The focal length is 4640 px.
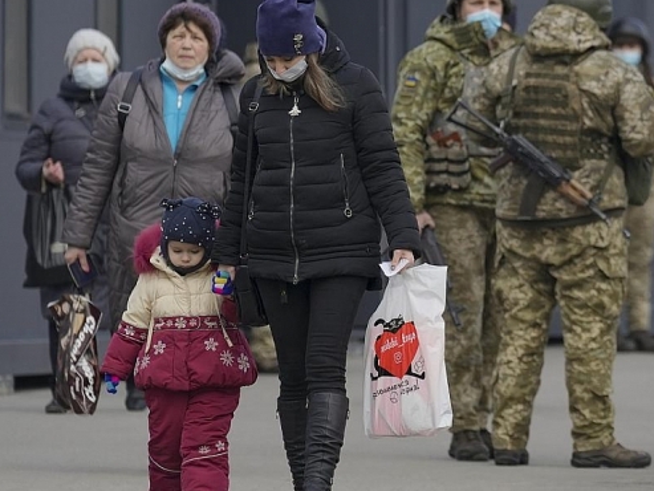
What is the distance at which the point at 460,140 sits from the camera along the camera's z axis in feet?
66.6

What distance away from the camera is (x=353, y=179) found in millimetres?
15610

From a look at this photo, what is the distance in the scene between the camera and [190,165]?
18593mm

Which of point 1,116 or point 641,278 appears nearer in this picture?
point 1,116

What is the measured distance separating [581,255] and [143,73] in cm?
200

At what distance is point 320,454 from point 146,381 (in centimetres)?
63

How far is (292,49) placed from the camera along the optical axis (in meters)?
15.4

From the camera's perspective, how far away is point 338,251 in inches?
610

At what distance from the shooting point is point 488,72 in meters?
19.7

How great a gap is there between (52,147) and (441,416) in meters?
8.61

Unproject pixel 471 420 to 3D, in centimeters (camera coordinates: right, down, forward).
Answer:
(63, 76, 2030)

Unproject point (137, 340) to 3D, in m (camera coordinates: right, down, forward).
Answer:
(-0.64, 0.32, 15.60)

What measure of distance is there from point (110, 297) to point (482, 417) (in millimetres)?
2472

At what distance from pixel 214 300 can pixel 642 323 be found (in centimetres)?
1767

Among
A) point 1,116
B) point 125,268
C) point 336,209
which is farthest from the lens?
point 1,116

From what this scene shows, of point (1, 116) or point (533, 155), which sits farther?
point (1, 116)

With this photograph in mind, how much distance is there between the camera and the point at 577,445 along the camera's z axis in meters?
19.6

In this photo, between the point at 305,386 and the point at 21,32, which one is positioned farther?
the point at 21,32

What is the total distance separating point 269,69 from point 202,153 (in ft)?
9.61

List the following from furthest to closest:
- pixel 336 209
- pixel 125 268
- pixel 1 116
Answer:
1. pixel 1 116
2. pixel 125 268
3. pixel 336 209

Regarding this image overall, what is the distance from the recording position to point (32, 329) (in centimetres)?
2678

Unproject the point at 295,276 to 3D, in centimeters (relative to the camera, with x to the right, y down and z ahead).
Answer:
(-11, 10, 1549)

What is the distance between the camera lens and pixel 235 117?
1873 cm
